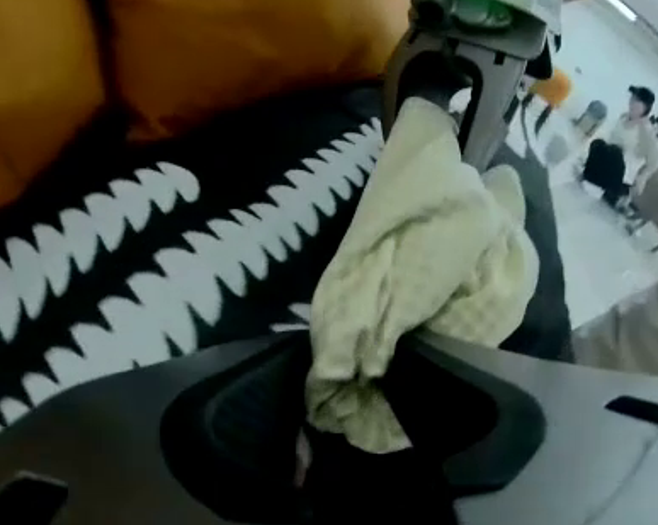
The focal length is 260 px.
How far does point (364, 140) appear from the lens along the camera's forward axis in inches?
7.98

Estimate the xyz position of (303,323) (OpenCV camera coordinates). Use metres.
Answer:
(-0.013, 0.032, 0.134)

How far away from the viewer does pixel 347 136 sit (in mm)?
199

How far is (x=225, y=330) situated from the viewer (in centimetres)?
11.7

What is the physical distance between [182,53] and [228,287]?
16.1cm

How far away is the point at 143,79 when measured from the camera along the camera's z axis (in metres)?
0.13

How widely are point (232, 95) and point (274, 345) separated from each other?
0.19 m

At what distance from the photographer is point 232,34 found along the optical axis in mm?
132

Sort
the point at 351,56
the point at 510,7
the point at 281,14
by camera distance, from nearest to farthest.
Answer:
the point at 510,7 < the point at 281,14 < the point at 351,56

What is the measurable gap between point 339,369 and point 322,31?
244mm

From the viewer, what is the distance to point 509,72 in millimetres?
111

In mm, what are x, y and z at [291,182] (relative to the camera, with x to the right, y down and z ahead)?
(-26, -53, 164)

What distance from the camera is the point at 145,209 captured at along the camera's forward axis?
12.7 centimetres

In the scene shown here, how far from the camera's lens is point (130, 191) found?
0.419 ft

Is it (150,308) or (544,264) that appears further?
(544,264)

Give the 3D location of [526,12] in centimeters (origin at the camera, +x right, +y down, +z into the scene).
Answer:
(13.1, -15.8, 8.9)

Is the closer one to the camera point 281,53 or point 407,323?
point 407,323

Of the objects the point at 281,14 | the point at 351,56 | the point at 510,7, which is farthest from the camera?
the point at 351,56

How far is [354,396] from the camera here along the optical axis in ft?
0.34

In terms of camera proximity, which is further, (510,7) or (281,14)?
(281,14)

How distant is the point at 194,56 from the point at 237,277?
0.512ft

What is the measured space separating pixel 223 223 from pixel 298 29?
0.17m

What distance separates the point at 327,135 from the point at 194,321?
167 millimetres
